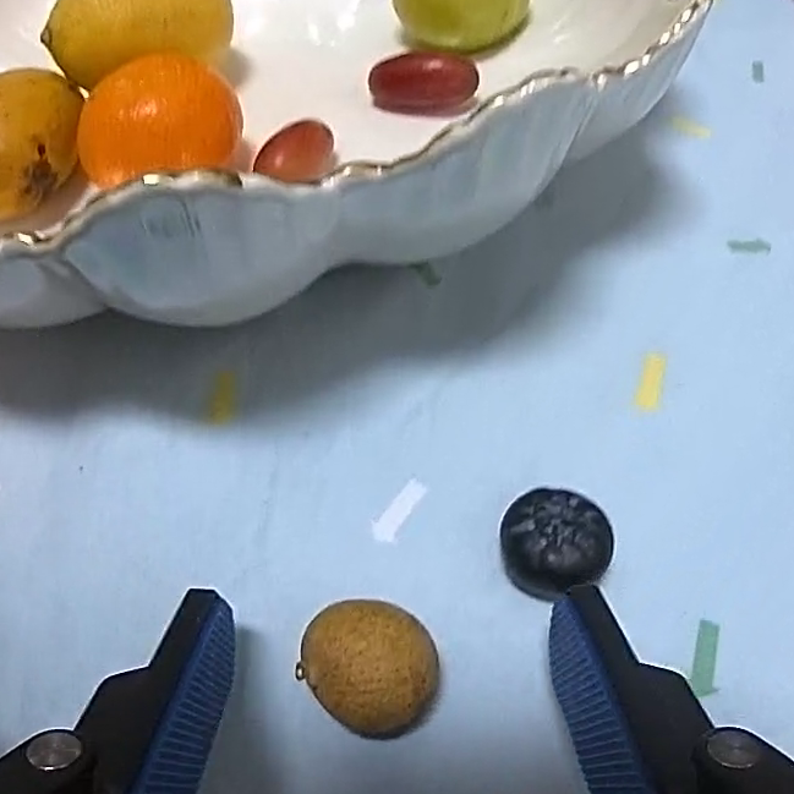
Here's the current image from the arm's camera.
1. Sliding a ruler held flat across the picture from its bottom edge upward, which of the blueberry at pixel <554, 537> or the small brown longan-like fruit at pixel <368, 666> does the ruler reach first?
the small brown longan-like fruit
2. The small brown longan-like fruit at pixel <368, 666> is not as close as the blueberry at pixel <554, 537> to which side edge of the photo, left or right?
right
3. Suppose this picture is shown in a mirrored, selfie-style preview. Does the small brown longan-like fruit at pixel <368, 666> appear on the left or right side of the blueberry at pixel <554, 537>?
right
